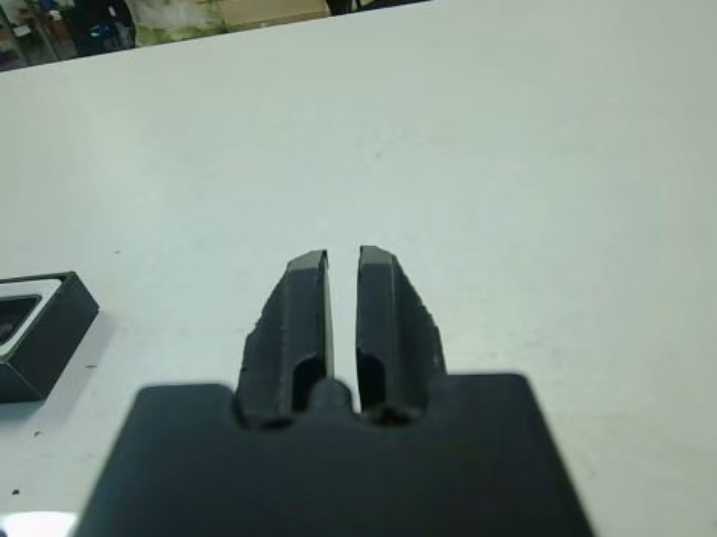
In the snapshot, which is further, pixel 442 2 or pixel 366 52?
pixel 442 2

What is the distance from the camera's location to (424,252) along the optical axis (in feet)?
0.648

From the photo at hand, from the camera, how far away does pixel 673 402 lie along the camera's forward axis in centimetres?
13.0

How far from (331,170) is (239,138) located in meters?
0.099

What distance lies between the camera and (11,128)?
425mm

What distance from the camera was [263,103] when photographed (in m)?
0.376

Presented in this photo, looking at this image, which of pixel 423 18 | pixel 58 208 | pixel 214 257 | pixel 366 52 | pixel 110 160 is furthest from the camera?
pixel 423 18

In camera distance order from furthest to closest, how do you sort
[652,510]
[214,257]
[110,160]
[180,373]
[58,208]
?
[110,160], [58,208], [214,257], [180,373], [652,510]

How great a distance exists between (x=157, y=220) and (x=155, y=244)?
0.084ft

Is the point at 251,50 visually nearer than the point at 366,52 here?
No

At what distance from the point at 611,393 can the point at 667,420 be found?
0.015 meters

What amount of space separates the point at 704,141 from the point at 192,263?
0.870ft

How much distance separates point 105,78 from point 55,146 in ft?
0.651

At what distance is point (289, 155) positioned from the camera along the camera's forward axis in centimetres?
29.4

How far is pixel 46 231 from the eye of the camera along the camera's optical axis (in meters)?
0.259

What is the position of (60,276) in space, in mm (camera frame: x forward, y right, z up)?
(180, -122, -3)

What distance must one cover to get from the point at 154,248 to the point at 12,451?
112 millimetres

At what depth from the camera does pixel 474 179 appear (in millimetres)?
239

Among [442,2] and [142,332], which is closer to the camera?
[142,332]

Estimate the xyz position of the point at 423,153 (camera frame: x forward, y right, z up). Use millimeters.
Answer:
(270, 38, 68)

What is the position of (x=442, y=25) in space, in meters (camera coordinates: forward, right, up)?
(0.484, 0.089, 0.257)

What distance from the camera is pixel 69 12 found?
3.177 metres

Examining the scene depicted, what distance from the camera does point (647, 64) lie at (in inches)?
12.78
